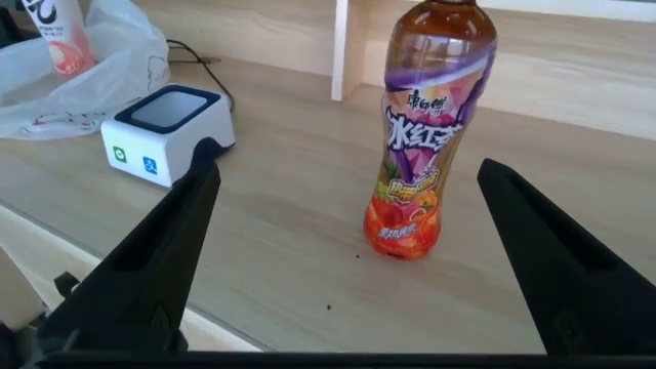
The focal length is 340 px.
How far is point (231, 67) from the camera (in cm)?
66.2
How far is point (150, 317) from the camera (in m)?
0.072
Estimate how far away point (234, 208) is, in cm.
32.2
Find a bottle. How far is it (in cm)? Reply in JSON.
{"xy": [443, 44], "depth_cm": 16.5}
